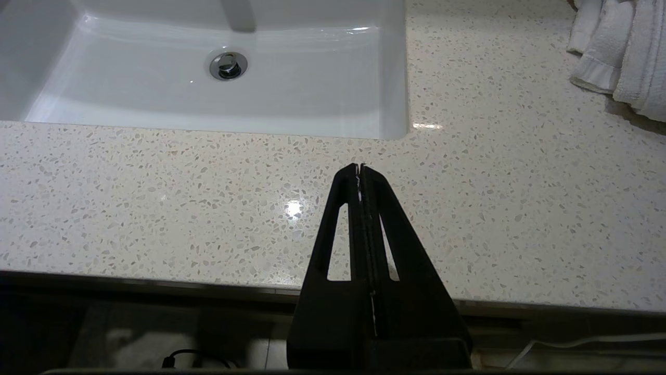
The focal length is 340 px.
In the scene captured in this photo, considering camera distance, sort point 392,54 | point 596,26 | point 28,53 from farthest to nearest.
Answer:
point 28,53
point 392,54
point 596,26

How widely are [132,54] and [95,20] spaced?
0.087 m

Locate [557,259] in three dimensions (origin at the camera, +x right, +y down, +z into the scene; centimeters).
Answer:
(13.0, 4.1, 19.4)

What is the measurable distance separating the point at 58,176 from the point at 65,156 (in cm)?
1.8

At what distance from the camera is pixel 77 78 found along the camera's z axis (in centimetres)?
47.1

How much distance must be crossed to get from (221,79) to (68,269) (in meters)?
0.344

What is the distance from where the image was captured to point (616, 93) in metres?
0.237

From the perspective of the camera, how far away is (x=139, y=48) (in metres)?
0.503

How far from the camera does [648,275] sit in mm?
188

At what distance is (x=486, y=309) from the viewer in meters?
0.190

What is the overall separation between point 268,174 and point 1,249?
0.167 meters

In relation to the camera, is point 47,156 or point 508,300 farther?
point 47,156

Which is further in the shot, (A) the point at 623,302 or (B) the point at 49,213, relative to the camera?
(B) the point at 49,213

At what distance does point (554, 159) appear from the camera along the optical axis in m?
0.228

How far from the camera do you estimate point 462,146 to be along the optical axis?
23.5 centimetres

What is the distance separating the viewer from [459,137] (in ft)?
0.785

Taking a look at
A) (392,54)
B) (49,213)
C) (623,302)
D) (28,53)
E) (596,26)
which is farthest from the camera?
(28,53)

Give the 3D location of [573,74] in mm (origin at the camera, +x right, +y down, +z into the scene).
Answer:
(189, -90, 262)

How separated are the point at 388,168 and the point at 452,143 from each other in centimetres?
5.2

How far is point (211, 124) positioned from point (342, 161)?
0.882ft

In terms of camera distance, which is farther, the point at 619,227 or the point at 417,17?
the point at 417,17

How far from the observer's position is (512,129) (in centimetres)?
24.2

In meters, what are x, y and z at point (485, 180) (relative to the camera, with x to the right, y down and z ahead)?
(0.099, -0.006, 0.221)
